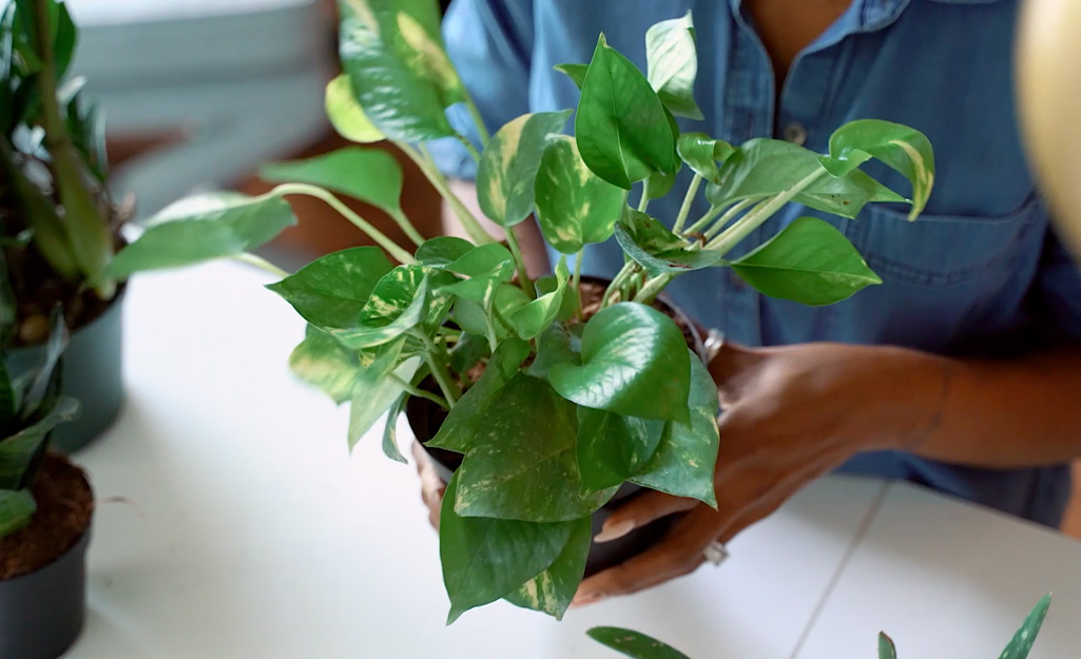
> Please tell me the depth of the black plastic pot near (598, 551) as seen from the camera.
~68.4 centimetres
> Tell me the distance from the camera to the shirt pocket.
~84.4 centimetres
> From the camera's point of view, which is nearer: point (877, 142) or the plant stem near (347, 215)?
point (877, 142)
